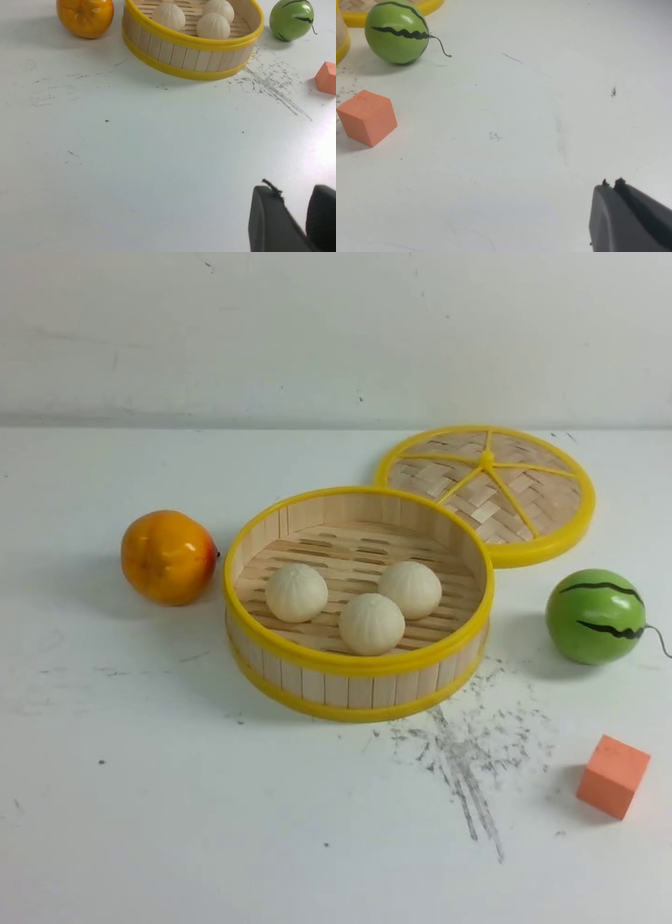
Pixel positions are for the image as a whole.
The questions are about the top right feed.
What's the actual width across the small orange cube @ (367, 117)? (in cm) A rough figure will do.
5 centimetres

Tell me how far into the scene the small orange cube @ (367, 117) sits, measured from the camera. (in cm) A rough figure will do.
29 centimetres

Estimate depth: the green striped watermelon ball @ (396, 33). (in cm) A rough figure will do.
36 centimetres

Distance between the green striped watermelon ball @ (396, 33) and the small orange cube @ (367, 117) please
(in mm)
126 millimetres

